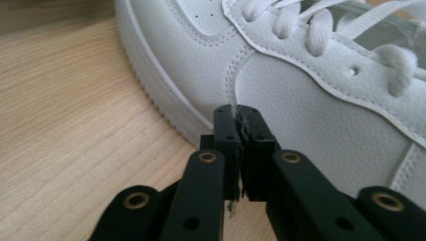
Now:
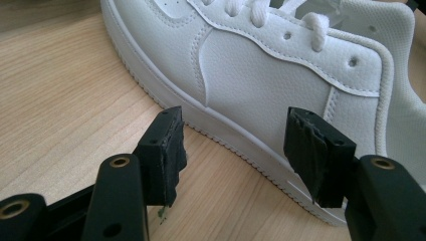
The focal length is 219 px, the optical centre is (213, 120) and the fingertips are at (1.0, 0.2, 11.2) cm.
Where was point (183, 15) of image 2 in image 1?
[218, 32]
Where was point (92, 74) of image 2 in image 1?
[101, 91]
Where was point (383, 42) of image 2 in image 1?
out of view
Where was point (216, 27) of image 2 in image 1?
[260, 50]
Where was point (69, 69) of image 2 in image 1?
[74, 84]
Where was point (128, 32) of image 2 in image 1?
[147, 45]
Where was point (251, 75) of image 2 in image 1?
[298, 112]
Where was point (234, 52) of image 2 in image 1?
[280, 82]
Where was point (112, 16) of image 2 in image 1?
[128, 24]
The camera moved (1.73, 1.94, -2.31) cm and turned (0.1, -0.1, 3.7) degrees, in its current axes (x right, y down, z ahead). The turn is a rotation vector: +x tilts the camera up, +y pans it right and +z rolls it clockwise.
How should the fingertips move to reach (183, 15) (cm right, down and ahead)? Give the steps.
In image 1: (218, 32)
Lens distortion: small
Without the rotation = (218, 32) rotated by (-0.1, 0.1, -3.7) degrees = (213, 32)
Disparity in x = 213 - 183 = 30 px
Pixels from centre = 213 - 213 = 0 px
Depth = (focal length * move right - pixels from centre * move ahead) / disparity = (219 * 1.73 - 0 * (-2.31)) / 30 = (378.87 - 0) / 30 = 378.87 / 30 = 12.6 cm
Right of the camera = (x - centre x) * depth / focal length = (183 - 213) * 12.6 / 219 = -1.7 cm
Down from the camera = (y - centre y) * depth / focal length = (15 - 120) * 12.6 / 219 = -6.0 cm
From the fingertips = (right, down, depth) - fingertips = (-1.7, -6.0, 12.6) - (1.0, 0.2, 11.2) = (-2.7, -6.2, 1.4) cm
Between the fingers? no
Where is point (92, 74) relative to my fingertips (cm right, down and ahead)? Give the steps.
In image 1: (101, 91)
Lens distortion: small
Without the rotation = (101, 91) rotated by (-0.1, 0.1, -3.7) degrees = (100, 99)
Disparity in y = 99 - 74 = 25 px
Pixels from centre = 99 - 120 = -21 px
Depth = (focal length * move down - pixels from centre * move ahead) / disparity = (219 * 1.94 - (-21) * (-2.31)) / 25 = (424.86 - 48.51) / 25 = 376.35 / 25 = 15.1 cm
Right of the camera = (x - centre x) * depth / focal length = (92 - 213) * 15.1 / 219 = -8.3 cm
Down from the camera = (y - centre y) * depth / focal length = (74 - 120) * 15.1 / 219 = -3.2 cm
From the fingertips = (right, down, depth) - fingertips = (-8.3, -3.2, 15.1) - (1.0, 0.2, 11.2) = (-9.3, -3.4, 3.9) cm
Between the fingers? no
